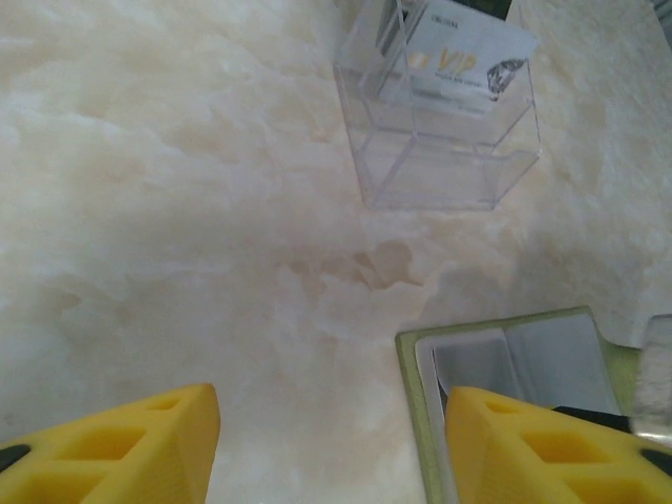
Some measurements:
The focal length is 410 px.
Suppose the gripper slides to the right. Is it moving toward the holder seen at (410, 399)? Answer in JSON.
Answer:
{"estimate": true}
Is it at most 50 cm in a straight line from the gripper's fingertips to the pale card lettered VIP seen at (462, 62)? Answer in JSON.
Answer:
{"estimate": true}
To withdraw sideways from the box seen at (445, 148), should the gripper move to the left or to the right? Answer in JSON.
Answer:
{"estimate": "left"}
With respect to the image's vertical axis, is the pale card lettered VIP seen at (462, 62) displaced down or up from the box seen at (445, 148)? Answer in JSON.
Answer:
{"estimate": "up"}
